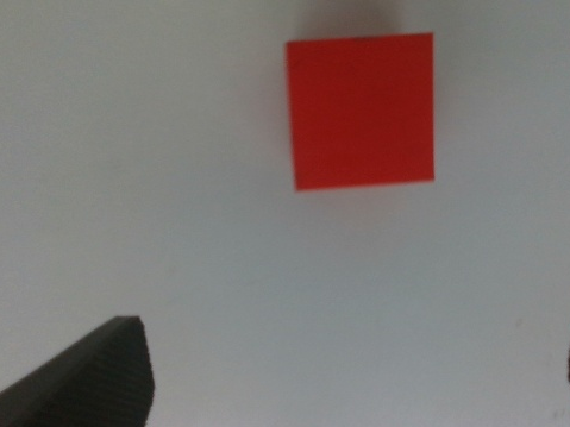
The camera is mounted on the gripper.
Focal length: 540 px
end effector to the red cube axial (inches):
3.1
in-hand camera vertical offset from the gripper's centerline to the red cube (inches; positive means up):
1.6
